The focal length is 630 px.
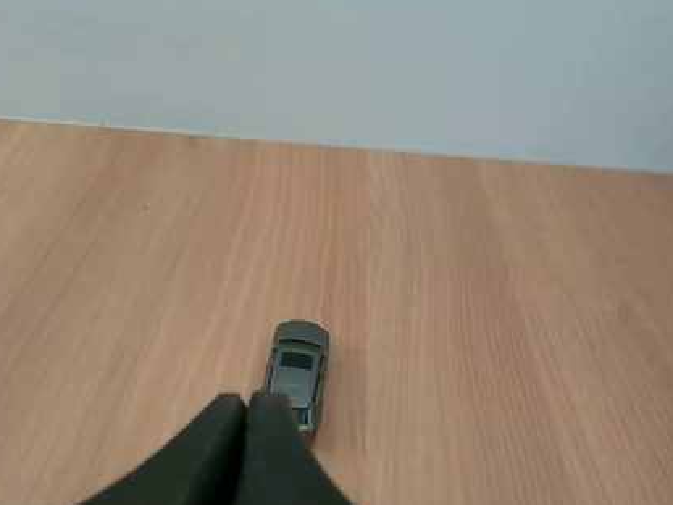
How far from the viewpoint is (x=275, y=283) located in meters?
0.34

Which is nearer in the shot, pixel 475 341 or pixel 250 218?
pixel 475 341

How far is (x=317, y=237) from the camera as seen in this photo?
1.232ft

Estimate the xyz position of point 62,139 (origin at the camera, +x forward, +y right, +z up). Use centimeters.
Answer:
(44.7, -19.9, 8.2)

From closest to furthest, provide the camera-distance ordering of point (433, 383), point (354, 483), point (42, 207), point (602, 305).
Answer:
point (354, 483), point (433, 383), point (602, 305), point (42, 207)

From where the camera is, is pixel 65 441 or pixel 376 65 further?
pixel 376 65

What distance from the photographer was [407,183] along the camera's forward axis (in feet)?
1.43

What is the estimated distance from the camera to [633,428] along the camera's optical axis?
281mm

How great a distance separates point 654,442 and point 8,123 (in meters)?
0.47

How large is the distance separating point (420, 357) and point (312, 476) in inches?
8.92

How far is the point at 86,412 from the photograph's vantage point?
0.26 m

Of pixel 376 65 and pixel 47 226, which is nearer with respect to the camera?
pixel 47 226

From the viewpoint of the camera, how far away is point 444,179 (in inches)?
17.44

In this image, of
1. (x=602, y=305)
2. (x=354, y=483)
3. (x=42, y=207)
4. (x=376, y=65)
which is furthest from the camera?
(x=376, y=65)

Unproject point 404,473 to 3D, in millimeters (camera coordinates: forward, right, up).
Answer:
(253, 27, -89)

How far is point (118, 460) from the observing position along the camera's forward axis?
0.807 feet

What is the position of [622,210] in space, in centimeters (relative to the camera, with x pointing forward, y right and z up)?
(43.0, 19.5, 2.9)

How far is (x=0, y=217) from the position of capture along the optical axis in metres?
0.37

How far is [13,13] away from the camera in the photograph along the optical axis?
0.42 meters

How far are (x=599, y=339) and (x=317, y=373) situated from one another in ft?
0.51

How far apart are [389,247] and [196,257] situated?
11.3 cm

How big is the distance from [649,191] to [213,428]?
43.8 cm

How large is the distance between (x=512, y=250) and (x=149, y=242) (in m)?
0.21
